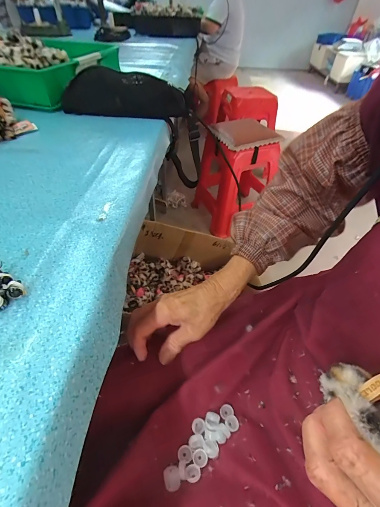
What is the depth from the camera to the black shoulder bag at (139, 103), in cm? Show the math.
Edge pixels: (64, 89), (200, 172)
Physical size across the view ≈ 38.6 cm
Size in pixels = √((200 - 64)² + (172 - 89)²) = 159 px
Focal length ≈ 260 px
Distance = focal length × physical size / size in pixels = 260 × 38.6 / 159 = 63.1 cm
